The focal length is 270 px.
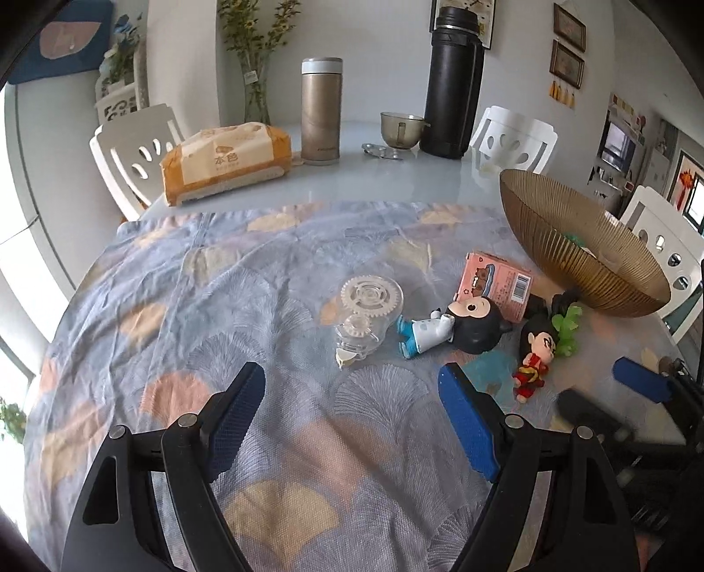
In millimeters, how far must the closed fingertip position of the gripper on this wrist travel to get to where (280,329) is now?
66

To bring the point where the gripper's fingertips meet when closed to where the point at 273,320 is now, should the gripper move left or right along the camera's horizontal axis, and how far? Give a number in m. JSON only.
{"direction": "left", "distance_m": 0.052}

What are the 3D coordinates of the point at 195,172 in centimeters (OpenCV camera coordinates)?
(-20.9, -16.5, 29.8)

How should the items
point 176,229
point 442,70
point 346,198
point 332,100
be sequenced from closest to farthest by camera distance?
point 176,229, point 346,198, point 332,100, point 442,70

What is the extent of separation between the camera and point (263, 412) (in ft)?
0.440

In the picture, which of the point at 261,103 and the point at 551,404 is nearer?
the point at 551,404

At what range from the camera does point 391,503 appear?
0.102 meters

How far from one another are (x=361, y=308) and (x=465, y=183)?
37.2cm

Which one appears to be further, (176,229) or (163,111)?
(163,111)

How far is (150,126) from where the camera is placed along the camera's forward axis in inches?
17.12

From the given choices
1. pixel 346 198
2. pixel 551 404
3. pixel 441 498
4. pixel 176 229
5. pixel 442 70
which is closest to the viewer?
pixel 441 498

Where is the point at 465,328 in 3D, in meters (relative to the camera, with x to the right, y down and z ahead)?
(0.070, 0.021, 0.151)

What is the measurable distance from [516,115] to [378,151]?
55.9cm

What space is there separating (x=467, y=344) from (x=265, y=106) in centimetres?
92.0

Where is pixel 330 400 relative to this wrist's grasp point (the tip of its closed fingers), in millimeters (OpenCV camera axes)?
(-10, 25, 14)

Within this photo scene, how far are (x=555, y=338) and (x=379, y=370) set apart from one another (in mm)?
127

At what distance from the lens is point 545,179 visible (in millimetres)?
300

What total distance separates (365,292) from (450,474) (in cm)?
13.3

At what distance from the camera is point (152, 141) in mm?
454

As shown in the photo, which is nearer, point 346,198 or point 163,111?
point 346,198

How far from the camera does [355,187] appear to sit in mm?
357

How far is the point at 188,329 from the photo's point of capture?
16.9 cm

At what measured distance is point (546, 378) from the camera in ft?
0.502

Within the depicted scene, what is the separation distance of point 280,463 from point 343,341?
0.266 feet

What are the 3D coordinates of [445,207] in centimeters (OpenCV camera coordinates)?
(12.7, -11.3, 32.7)

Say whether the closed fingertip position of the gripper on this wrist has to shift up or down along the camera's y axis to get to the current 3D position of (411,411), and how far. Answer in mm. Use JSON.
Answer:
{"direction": "down", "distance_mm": 32}

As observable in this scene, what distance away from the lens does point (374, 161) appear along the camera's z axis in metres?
0.459
